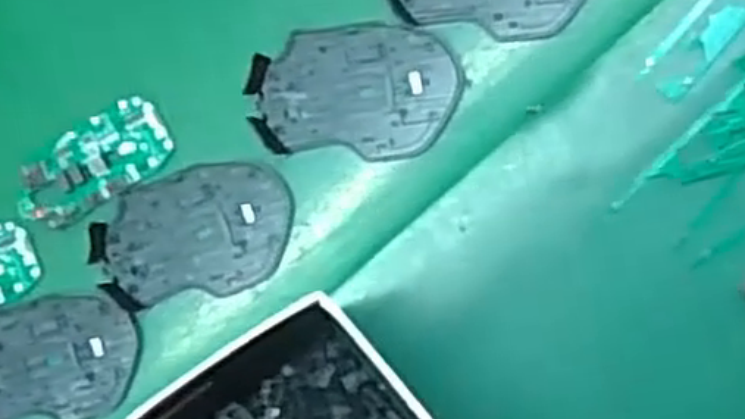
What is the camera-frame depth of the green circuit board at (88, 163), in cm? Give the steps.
Edge pixels: (21, 213), (167, 124)
Physical size parallel to the image plane ≈ 10.0 cm
Size in the image = √((167 - 21)² + (213 - 124)²) = 171 px
Focal length ≈ 1010 px
Depth = focal length · physical size / size in the image = 1010 · 10.0 / 171 = 59.1 cm
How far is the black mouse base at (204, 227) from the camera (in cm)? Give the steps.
Edge pixels: (89, 249), (294, 219)
Physical size parallel to the image plane ≈ 12.0 cm
Size in the image = √((294 - 89)² + (249 - 219)²) = 207 px
Depth = focal length · physical size / size in the image = 1010 · 12.0 / 207 = 58.6 cm
